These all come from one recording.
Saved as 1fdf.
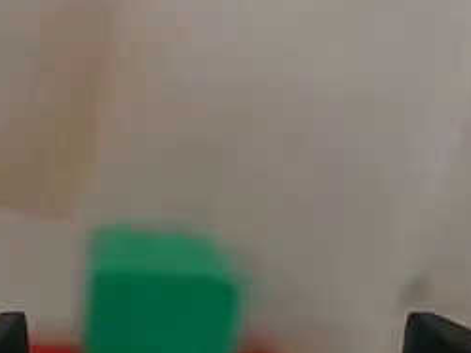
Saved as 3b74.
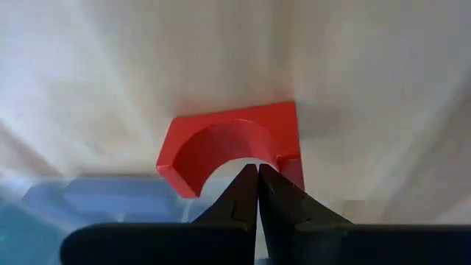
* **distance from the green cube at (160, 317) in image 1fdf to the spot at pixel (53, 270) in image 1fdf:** 34 mm
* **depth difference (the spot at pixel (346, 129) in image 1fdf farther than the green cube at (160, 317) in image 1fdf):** 28 mm
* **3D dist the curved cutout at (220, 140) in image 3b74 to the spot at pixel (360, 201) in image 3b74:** 118 mm
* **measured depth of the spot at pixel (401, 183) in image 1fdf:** 168 mm
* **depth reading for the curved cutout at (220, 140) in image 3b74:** 117 mm
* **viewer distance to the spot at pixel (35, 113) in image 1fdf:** 140 mm
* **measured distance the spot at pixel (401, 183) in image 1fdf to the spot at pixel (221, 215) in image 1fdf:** 49 mm
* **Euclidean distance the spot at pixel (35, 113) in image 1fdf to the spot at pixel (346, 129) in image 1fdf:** 77 mm
